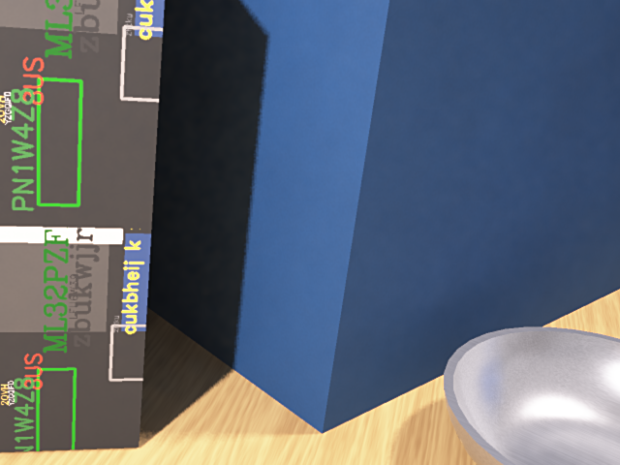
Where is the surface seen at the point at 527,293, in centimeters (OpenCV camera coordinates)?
(8.5, 2.4, 35.7)

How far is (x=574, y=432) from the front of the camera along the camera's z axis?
303 mm

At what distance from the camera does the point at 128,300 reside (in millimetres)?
250

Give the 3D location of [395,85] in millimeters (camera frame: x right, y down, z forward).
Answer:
(24, -41, 252)

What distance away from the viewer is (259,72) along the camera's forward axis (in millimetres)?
278

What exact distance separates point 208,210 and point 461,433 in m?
0.114

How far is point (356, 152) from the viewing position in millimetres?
256

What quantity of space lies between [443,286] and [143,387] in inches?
4.21

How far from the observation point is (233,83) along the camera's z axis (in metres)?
0.288

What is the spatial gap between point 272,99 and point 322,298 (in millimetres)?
63

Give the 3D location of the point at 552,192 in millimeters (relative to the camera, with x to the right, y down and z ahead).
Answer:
(90, -15, 340)

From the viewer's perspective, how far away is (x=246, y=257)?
30.1 centimetres

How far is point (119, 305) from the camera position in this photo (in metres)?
0.250

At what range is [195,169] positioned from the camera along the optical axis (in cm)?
31.2

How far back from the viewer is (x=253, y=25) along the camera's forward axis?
0.276m
